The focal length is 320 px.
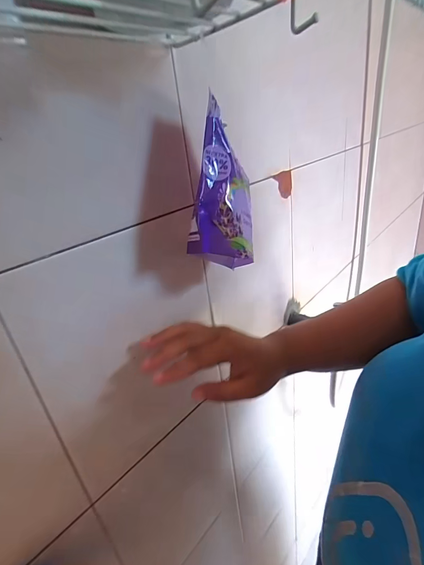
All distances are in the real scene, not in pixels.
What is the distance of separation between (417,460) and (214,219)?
0.229m

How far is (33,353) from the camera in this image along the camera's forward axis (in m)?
0.243

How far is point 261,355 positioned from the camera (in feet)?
1.020

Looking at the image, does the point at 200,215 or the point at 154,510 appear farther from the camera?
the point at 154,510

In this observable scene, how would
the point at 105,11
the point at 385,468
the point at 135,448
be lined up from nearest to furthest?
1. the point at 105,11
2. the point at 385,468
3. the point at 135,448

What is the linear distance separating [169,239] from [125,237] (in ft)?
0.168

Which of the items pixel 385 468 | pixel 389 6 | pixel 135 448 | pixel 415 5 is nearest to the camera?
pixel 385 468

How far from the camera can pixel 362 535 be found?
21.1cm

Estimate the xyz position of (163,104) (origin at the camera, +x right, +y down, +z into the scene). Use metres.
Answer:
(-0.043, -0.157, 0.278)

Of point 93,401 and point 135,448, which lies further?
point 135,448

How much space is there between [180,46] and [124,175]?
0.125 meters

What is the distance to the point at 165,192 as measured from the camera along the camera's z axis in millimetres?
357

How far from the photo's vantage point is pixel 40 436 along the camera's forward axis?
0.847 ft

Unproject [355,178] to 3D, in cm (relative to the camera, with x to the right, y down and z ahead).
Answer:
(29.0, -21.0, 63.5)

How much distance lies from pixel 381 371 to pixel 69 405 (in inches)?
11.38

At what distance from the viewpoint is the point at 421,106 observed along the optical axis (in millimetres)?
924

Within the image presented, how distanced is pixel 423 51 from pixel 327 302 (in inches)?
28.29

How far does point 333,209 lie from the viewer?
62.3 cm

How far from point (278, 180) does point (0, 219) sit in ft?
1.116

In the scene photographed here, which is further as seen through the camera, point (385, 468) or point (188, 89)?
point (188, 89)

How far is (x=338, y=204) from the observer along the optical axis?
62.3 centimetres

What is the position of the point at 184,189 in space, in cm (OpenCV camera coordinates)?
(-3.1, -10.5, 35.8)

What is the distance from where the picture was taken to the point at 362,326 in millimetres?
357
